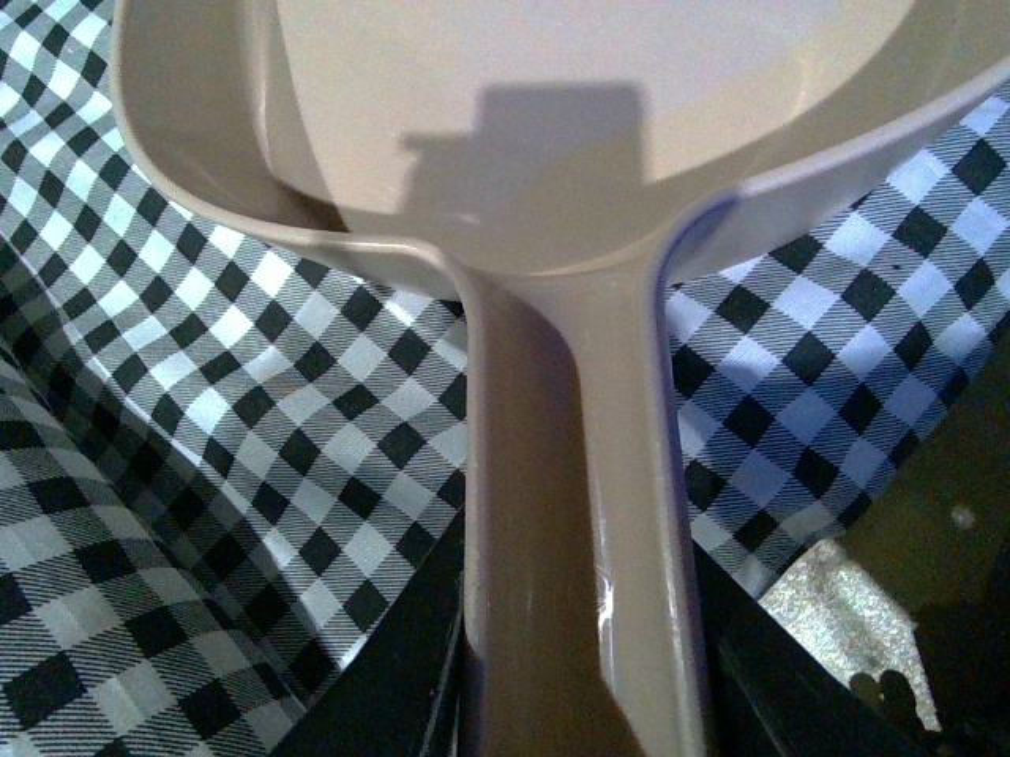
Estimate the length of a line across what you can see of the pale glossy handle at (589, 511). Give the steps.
Actual size ≈ 2.7 cm
Endpoints: (467, 511), (685, 511)
Size in pixels = 685 − 467 = 218 px
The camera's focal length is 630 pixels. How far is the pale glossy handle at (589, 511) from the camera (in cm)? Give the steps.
Depth = focal length × actual size / size in pixels = 630 × 2.7 / 218 = 7.8 cm
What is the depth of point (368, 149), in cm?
18.2
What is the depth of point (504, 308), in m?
0.097
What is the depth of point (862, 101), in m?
0.143
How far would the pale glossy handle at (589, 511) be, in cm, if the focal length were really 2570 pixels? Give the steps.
Depth = focal length × actual size / size in pixels = 2570 × 2.7 / 218 = 31.8 cm
